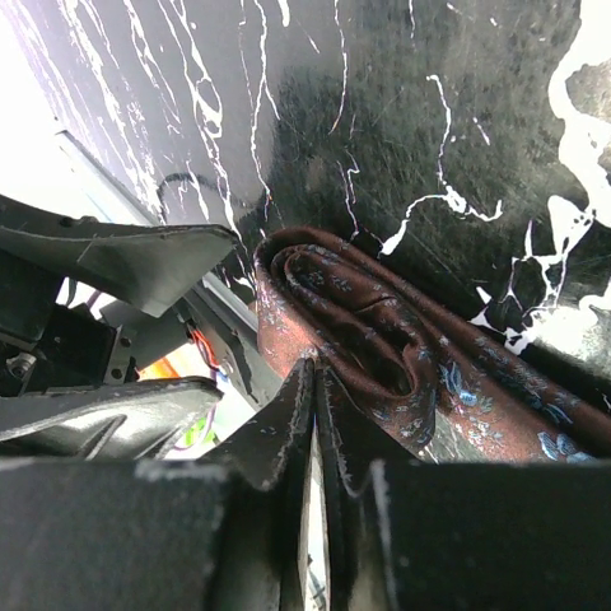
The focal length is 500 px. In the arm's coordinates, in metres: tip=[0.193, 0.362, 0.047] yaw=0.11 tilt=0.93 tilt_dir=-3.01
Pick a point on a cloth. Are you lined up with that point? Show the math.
Cloth: pixel (407, 359)
Where the gripper would land if lowered straight down: (402, 317)
Offset right in the picture ~ 0.020 m
Offset up in the picture ~ 0.015 m (as if seen from straight overhead; perspective puts the point's pixel below the landing spot)
Picture right, in the arm's axes = (cos(yaw), sin(yaw)) = (cos(0.11), sin(0.11)) = (0.994, 0.110)
Picture up, in the arm's axes = (-sin(yaw), cos(yaw)) = (-0.110, 0.994)
Move = offset right * picture right + offset up * picture up = 0.020 * (0.994, 0.110) + 0.015 * (-0.110, 0.994) = (0.018, 0.017) m
Target = tip + move = (0.193, 0.362) + (0.018, 0.017) = (0.211, 0.379) m
Distance to move = sqrt(0.018**2 + 0.017**2) = 0.025 m
Lined up (within 0.02 m)? 0.025 >= 0.02, so no
